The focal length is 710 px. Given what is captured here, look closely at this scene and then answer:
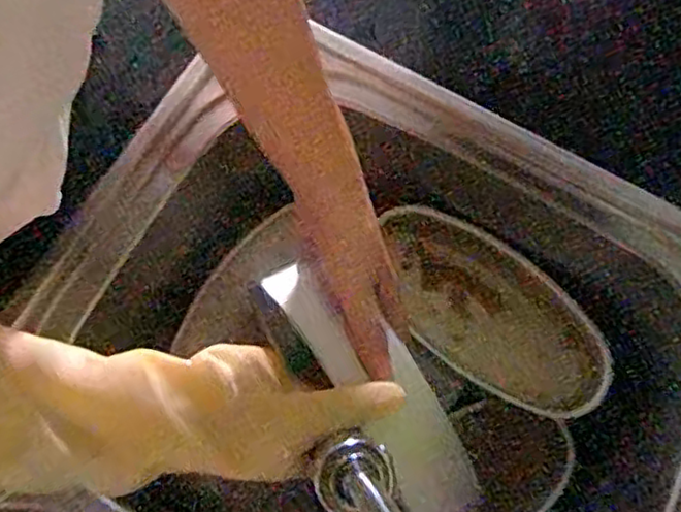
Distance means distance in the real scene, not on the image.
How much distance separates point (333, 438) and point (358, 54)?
27.8cm

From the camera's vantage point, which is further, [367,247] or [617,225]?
[617,225]

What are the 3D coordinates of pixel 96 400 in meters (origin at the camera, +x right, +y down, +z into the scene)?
(-0.125, 0.074, 0.362)

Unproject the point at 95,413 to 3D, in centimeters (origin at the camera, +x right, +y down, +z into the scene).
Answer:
(-12.4, 8.0, 35.8)

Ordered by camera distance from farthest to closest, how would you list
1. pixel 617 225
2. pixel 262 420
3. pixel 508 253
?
pixel 508 253 → pixel 617 225 → pixel 262 420

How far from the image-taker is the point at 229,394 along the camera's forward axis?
0.404m

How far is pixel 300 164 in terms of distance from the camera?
1.469 feet

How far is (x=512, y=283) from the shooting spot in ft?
1.954

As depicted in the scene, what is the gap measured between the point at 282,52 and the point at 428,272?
262mm

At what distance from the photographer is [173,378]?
39.4cm

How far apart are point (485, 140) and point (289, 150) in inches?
6.38

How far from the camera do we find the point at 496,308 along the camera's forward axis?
23.61 inches

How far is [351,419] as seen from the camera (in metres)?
0.422

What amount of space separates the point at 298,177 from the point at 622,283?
0.256 meters

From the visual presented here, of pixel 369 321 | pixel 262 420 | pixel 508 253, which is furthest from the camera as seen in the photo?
pixel 508 253

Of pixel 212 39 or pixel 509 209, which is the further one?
pixel 509 209

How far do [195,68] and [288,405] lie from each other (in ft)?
0.808

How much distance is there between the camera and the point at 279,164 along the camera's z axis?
1.493 feet

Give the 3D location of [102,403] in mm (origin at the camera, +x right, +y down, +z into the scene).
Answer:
(-122, 75, 363)

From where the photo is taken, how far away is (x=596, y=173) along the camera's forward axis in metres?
0.505

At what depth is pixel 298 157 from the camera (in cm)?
44.6

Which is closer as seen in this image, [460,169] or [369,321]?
[369,321]

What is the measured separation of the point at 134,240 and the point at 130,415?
0.156m
